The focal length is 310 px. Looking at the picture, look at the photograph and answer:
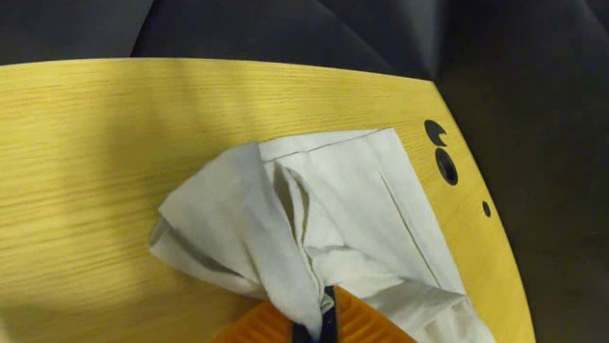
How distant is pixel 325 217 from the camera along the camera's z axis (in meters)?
0.182

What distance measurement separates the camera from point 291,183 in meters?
0.179

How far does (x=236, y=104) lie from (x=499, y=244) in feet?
1.358

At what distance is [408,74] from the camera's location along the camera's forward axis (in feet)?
1.418

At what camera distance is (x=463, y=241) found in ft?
1.019

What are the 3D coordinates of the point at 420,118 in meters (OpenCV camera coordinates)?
(0.144, -0.074, 0.356)

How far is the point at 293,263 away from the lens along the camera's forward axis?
13.3 cm

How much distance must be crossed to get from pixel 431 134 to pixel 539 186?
0.186m

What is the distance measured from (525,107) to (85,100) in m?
0.452

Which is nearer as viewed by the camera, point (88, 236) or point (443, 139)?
point (88, 236)

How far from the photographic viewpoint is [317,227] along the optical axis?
0.568 feet

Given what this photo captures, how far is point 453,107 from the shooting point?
1.372ft

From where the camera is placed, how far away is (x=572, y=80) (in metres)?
0.244

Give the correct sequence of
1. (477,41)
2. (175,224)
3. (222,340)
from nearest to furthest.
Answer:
(222,340), (175,224), (477,41)

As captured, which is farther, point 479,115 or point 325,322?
point 479,115

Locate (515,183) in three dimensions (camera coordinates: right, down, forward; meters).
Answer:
(0.305, 0.025, 0.372)

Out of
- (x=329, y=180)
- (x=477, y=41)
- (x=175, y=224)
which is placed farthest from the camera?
(x=477, y=41)

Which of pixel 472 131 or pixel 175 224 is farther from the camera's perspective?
pixel 472 131

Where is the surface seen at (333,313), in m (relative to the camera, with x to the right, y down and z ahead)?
(0.011, 0.068, 0.116)

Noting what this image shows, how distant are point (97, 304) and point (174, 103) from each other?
0.132m

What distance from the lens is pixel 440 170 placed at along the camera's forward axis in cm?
33.5

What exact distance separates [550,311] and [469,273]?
276mm

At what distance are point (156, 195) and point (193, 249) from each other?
0.036 m
